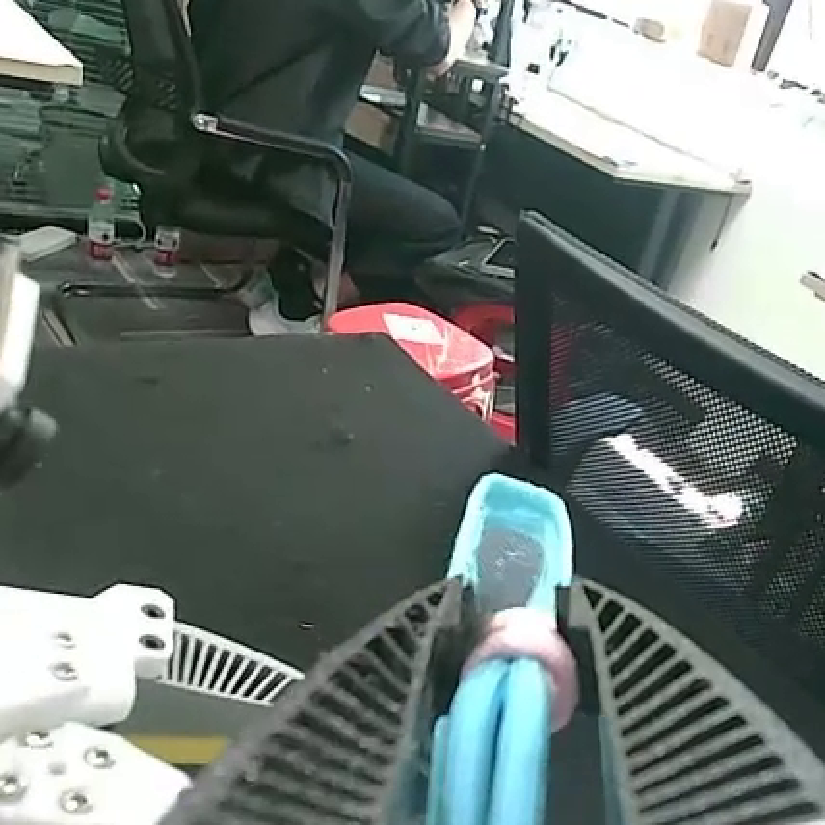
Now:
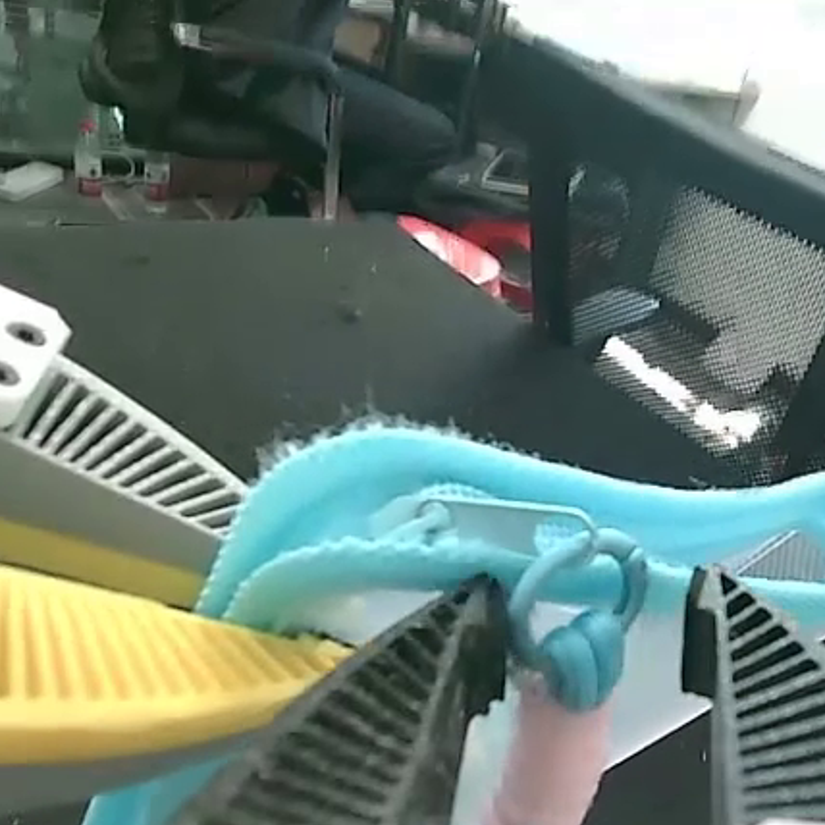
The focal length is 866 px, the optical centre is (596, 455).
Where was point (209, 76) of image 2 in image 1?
[223, 159]
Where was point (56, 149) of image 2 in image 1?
[71, 214]
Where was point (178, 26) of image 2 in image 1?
[197, 116]
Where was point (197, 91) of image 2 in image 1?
[211, 172]
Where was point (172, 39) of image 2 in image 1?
[190, 125]
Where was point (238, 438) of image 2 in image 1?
[229, 569]
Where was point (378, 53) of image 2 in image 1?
[387, 133]
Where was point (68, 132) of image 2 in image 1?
[84, 198]
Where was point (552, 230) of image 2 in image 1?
[535, 365]
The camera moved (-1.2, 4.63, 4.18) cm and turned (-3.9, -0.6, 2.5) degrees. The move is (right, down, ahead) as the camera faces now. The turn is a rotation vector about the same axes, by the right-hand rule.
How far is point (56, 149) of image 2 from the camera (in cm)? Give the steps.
Match in image 1: (71, 214)
Lens distortion: small
With the camera's turn undone = (71, 214) rotated by (3.9, 0.6, -2.5) degrees = (61, 174)
Parallax in y = 174 - 149 = 25 px
Pixels from centre = 174 - 455 = -281 px
Depth = (focal length · move down - pixels from centre · move ahead) / parallax = (866 · 4.63 - (-281) · 4.18) / 25 = (4009.58 - (-1174.58)) / 25 = 5184.16 / 25 = 207.4 cm
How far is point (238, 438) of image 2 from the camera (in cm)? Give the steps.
Match in image 1: (229, 569)
Lens distortion: small
With the camera's turn undone = (229, 569) rotated by (3.9, 0.6, -2.5) degrees = (246, 525)
Parallax in y = 525 - 438 = 87 px
Pixels from centre = 525 - 455 = 70 px
Depth = (focal length · move down - pixels from centre · move ahead) / parallax = (866 · 4.63 - 70 · 4.18) / 87 = (4009.58 - 292.6) / 87 = 3716.98 / 87 = 42.7 cm
